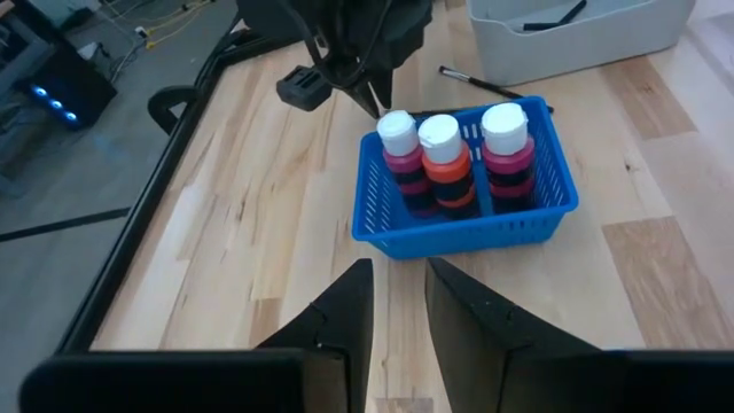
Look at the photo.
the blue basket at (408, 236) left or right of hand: right
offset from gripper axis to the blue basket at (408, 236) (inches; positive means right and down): (0.7, 2.1)
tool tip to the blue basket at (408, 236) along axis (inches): 5.7
